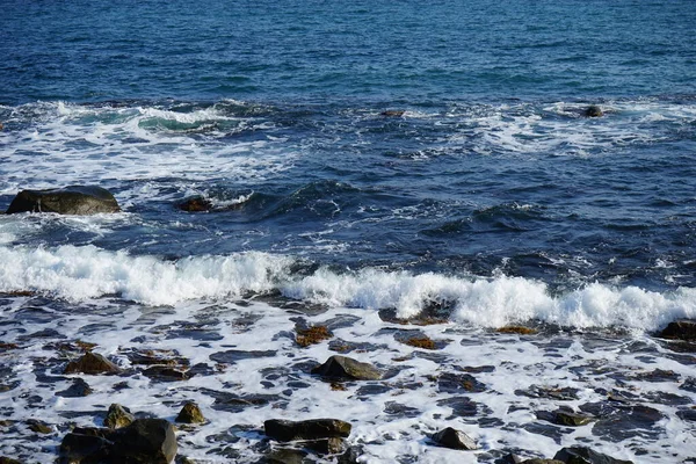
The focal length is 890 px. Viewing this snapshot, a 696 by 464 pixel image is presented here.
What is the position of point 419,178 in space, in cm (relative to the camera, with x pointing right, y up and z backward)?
(196, 148, -2448)

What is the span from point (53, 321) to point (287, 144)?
45.9ft

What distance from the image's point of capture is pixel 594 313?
15898mm

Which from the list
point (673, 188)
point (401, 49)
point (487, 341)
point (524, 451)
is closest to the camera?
point (524, 451)

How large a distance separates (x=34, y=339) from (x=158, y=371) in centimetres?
266

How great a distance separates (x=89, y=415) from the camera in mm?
11820

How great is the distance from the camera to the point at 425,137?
94.2 feet

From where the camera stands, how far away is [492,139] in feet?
93.3

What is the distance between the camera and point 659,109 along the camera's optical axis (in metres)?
32.1

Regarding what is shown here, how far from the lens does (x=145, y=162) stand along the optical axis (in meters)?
26.7

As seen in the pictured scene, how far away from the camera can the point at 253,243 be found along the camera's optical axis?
19.8 m

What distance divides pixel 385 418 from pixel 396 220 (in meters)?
9.63

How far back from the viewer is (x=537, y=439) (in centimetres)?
1135

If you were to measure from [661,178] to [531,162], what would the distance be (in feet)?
12.0

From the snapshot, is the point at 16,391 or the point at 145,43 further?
the point at 145,43

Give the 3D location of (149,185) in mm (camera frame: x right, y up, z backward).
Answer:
(-5411, 1278, -24203)

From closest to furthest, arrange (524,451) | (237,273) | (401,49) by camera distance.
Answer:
(524,451)
(237,273)
(401,49)

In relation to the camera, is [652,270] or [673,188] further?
[673,188]

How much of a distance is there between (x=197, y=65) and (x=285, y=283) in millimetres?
27744

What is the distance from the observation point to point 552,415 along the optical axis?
1203cm

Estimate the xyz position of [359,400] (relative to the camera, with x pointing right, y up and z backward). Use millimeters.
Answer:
(154, -2354, -12414)

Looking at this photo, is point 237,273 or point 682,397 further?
point 237,273

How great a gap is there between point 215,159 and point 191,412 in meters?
15.8
